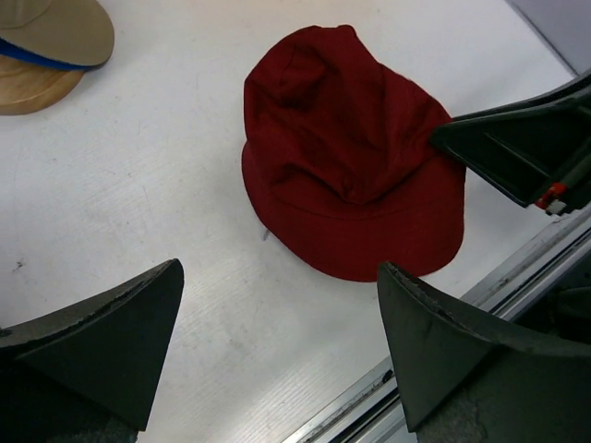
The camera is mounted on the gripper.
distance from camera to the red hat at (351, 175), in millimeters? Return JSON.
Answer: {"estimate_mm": 301}
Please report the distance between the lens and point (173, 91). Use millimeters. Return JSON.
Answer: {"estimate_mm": 421}
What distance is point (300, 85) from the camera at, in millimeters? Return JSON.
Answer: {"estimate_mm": 302}
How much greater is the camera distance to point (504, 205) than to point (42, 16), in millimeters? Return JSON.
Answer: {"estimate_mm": 98}
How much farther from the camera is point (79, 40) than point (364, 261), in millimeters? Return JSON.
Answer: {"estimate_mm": 75}
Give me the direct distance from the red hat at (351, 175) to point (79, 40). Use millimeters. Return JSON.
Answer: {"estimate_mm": 325}
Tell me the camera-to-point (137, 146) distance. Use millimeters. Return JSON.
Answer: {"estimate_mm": 400}
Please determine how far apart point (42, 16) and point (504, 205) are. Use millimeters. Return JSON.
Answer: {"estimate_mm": 529}
